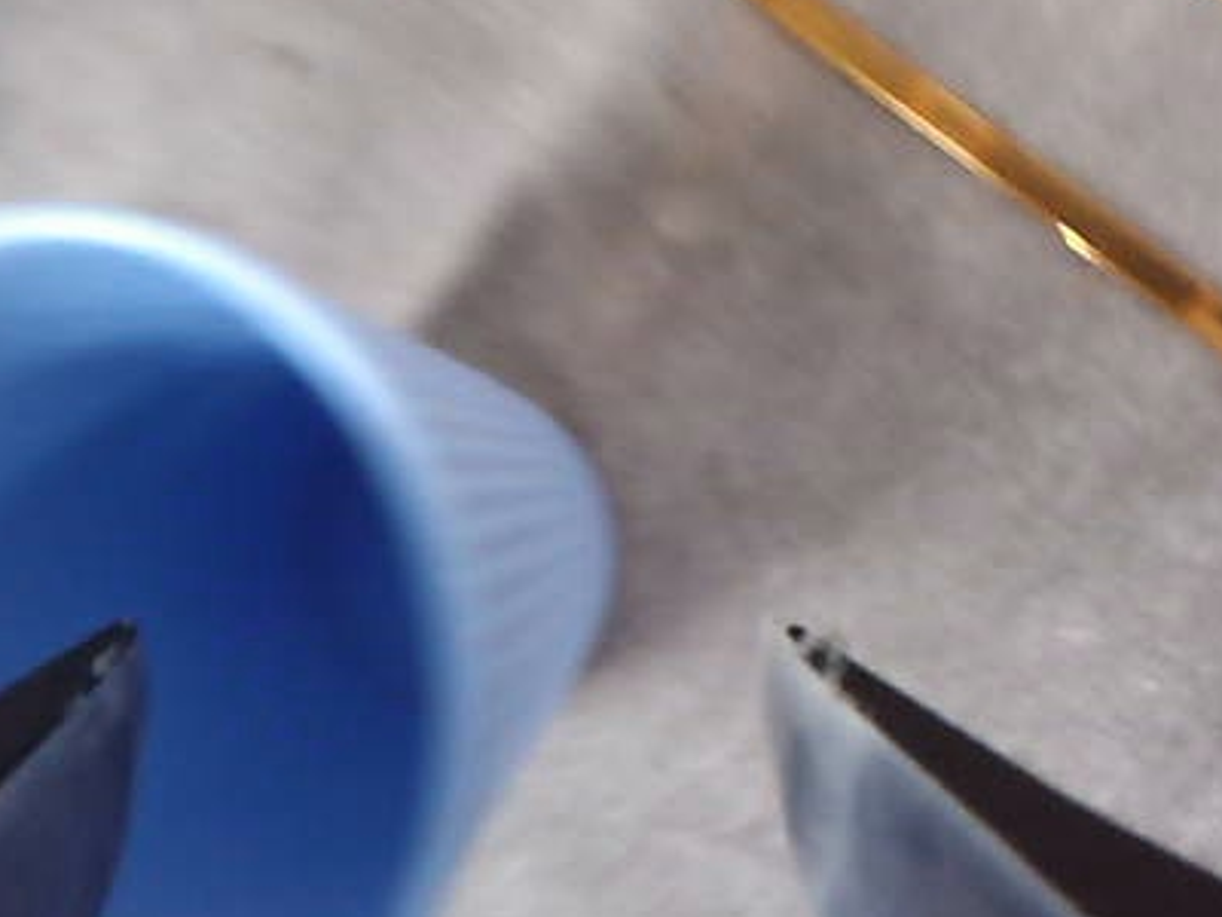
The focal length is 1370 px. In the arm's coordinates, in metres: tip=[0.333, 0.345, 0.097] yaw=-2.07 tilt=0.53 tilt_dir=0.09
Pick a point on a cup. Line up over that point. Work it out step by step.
Cup: at (29, 579)
Spot straight below the gripper: (494, 652)
Error right in the picture ≈ -0.066 m
Error up in the picture ≈ 0.005 m
Picture right, in the arm's axes = (cos(yaw), sin(yaw)) = (cos(-2.07), sin(-2.07)) = (-0.479, -0.878)
Picture up, in the arm's axes = (-sin(yaw), cos(yaw)) = (0.878, -0.479)
Move = error right × picture right + error up × picture up = -0.066 × (-0.479, -0.878) + 0.005 × (0.878, -0.479) = (0.036, 0.056) m
New position = tip + move = (0.333, 0.345) + (0.036, 0.056) = (0.369, 0.401) m
Distance to move = √(0.036² + 0.056²) = 0.067 m
Lined up before moving (within 0.02 m)? 0.067 ≥ 0.02, so no
